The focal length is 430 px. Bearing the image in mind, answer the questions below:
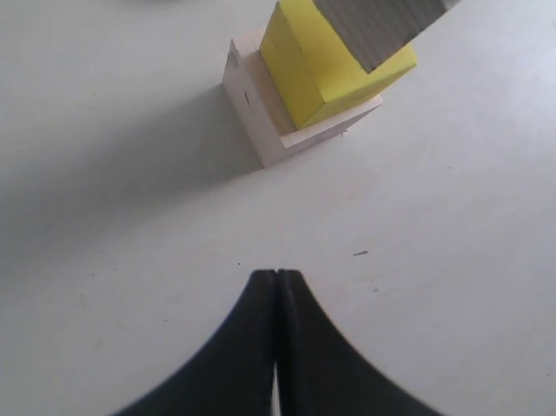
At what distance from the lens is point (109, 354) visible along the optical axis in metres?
0.318

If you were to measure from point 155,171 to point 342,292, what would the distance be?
0.589 feet

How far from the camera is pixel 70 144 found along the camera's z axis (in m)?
0.324

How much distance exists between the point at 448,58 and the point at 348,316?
9.99 inches

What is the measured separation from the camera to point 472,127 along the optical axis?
39.8 centimetres

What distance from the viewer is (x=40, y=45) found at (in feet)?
1.071

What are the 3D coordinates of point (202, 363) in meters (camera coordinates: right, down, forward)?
(-0.013, 0.026, 0.074)

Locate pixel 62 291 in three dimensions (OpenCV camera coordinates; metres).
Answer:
(-0.155, 0.060, 0.315)

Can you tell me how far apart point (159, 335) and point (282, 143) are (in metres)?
0.170

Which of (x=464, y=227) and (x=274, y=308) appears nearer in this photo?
(x=274, y=308)

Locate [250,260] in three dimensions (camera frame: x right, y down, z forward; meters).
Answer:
(-0.022, 0.042, 0.345)

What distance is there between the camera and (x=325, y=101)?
0.222 metres

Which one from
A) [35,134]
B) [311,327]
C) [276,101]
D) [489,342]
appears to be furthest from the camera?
[489,342]

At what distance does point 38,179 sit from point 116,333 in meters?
0.126

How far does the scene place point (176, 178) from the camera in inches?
13.32

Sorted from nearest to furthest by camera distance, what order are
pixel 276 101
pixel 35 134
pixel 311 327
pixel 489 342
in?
pixel 311 327 < pixel 276 101 < pixel 35 134 < pixel 489 342

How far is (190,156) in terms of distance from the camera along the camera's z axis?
1.122ft

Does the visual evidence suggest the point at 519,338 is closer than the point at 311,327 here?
No

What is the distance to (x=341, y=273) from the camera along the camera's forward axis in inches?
14.17

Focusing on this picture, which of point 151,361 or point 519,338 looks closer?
point 151,361

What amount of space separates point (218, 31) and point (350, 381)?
0.342 meters

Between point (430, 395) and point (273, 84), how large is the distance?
0.282 meters

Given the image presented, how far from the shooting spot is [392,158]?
379 millimetres
